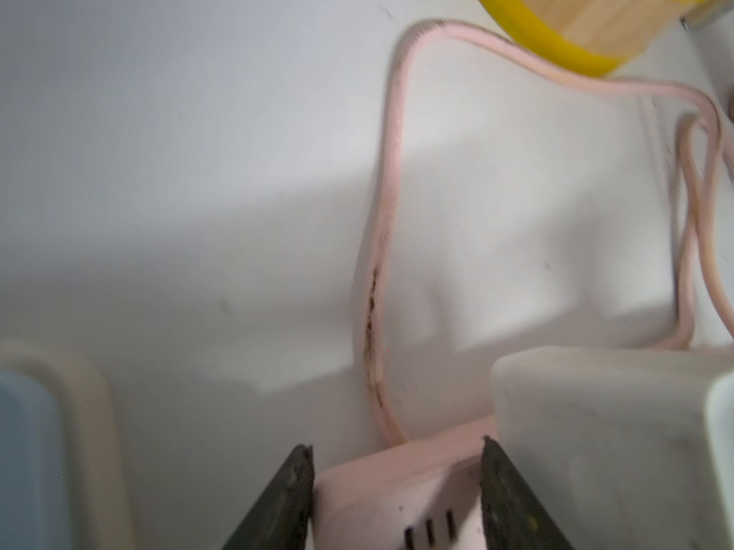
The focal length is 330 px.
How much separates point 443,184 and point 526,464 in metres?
0.11

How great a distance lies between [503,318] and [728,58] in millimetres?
349

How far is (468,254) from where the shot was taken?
14.5cm

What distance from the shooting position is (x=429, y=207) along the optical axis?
0.472ft

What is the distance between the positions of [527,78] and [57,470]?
0.780 feet

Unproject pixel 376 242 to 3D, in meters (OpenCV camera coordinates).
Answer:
(0.004, -0.012, 0.134)

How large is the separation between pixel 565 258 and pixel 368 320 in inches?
4.30

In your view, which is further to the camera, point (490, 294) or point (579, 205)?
point (579, 205)

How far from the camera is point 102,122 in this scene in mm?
114

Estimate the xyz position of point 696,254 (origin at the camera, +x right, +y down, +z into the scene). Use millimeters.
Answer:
(215, -12, 198)

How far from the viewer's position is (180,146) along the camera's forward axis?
11.9 cm

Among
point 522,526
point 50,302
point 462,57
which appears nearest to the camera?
point 522,526

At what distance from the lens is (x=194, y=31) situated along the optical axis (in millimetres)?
129

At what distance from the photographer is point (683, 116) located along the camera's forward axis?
0.740 ft

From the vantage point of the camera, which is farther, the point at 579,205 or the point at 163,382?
the point at 579,205

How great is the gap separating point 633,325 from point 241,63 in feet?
0.73

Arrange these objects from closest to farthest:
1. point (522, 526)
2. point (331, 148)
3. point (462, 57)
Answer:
point (522, 526)
point (331, 148)
point (462, 57)

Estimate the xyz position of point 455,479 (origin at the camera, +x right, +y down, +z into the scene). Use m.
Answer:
(0.024, 0.051, 0.086)

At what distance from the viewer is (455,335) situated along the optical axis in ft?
0.45

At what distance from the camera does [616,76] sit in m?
0.21

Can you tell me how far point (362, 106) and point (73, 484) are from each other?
143 mm

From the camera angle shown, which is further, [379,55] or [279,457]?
[379,55]

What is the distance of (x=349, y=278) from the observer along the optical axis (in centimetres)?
12.8
